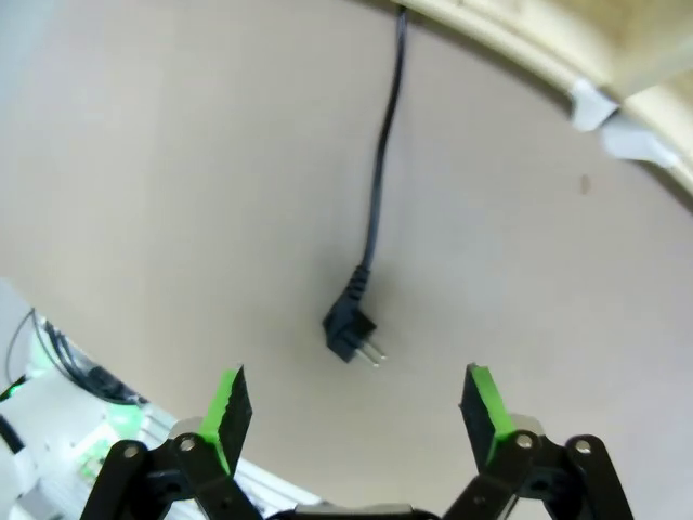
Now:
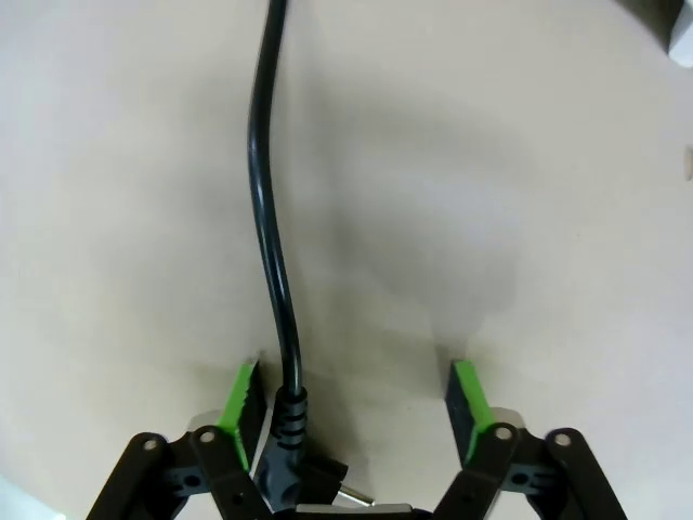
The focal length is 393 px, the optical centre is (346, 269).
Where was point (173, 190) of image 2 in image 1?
[307, 162]
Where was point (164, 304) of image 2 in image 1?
[287, 218]
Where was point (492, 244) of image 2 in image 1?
[454, 208]
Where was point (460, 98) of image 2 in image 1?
[445, 139]
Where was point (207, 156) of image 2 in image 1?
[327, 149]
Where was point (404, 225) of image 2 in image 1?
[413, 193]
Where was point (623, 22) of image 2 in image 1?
[538, 105]
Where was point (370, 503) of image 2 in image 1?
[377, 363]
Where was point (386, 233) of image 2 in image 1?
[404, 196]
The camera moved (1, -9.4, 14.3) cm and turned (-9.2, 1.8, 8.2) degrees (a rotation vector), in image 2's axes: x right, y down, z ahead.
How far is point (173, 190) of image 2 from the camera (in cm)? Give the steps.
Match in image 1: (307, 162)
Lens distortion: too large to triangulate
Depth by eye ≈ 13.4 cm
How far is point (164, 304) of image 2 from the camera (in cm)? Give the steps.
Match in image 1: (287, 218)
Lens distortion: too large to triangulate
Depth by eye ≈ 14.6 cm
